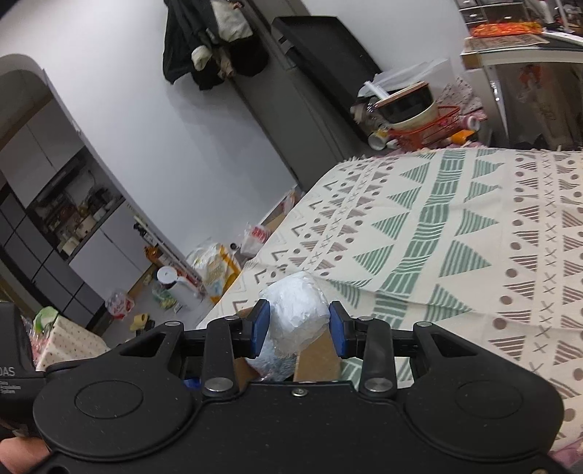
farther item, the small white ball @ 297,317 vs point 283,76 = point 283,76
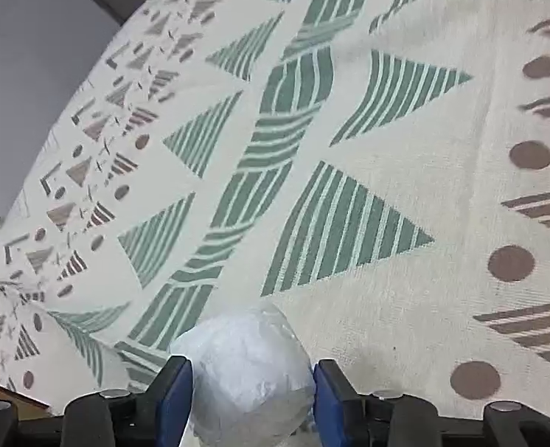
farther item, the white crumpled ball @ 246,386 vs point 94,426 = white crumpled ball @ 246,386
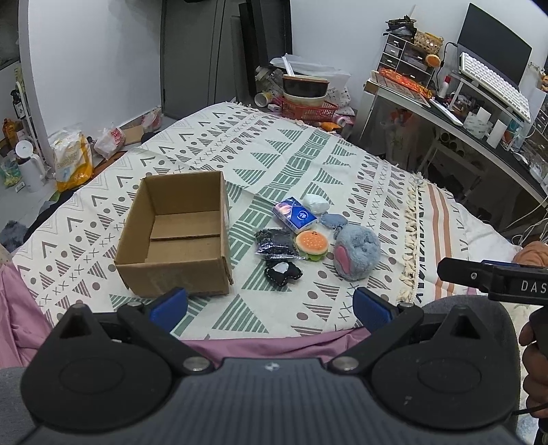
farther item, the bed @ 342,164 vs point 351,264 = bed @ 342,164
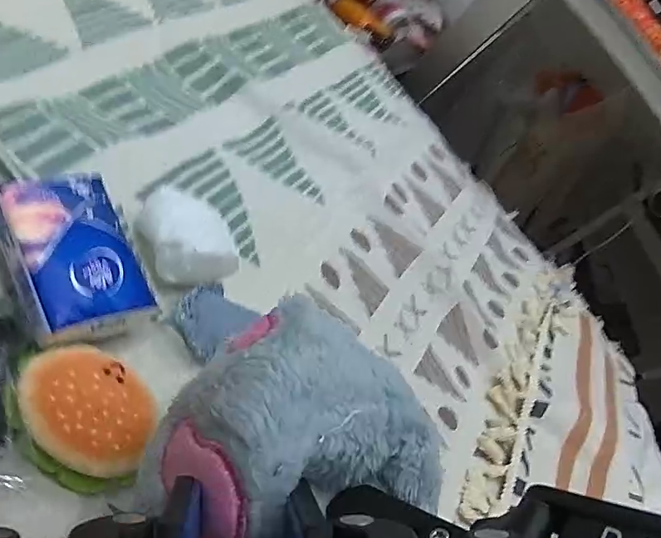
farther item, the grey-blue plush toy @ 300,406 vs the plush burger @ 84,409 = plush burger
